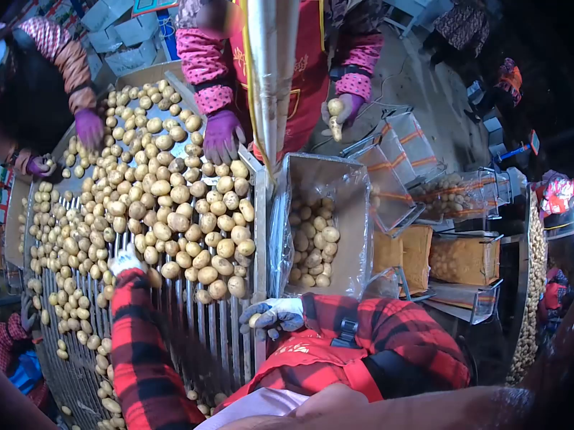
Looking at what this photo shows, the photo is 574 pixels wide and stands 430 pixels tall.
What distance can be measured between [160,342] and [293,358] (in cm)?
26.2

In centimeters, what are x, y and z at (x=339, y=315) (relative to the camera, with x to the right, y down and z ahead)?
(11.1, 20.5, 41.0)

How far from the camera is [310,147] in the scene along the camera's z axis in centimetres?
146.6

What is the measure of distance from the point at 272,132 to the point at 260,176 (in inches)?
9.22

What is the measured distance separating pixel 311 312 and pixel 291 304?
0.153 ft

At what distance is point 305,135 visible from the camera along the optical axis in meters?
0.825

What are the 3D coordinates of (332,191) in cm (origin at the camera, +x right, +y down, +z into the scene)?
(15.4, -7.8, 72.9)

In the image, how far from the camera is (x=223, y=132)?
1.704ft

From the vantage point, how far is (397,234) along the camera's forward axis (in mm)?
685

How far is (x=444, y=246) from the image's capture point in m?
1.193

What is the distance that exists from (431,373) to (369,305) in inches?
10.46

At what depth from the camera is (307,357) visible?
0.249 metres

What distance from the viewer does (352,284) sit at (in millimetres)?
591

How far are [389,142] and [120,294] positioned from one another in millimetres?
1006

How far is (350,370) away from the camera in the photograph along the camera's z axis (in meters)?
0.203

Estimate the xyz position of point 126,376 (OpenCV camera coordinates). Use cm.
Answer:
(-24.1, 24.9, 19.9)

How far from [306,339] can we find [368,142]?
679 millimetres

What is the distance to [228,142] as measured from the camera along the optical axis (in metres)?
0.531
